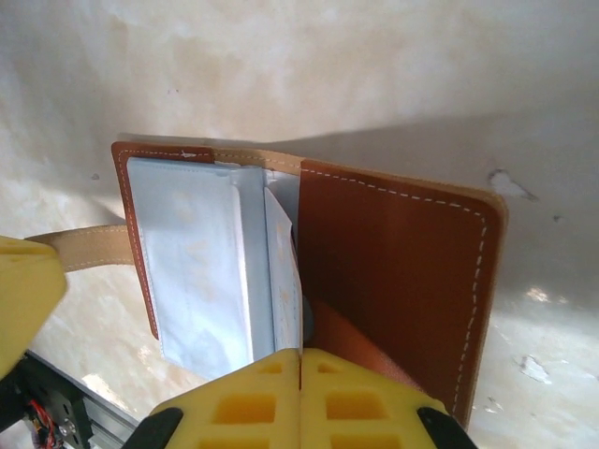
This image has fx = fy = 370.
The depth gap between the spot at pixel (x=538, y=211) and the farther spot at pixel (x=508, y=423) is 0.023m.
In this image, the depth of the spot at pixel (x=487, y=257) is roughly 0.097m.
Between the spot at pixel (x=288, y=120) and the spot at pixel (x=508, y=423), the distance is 0.118m.
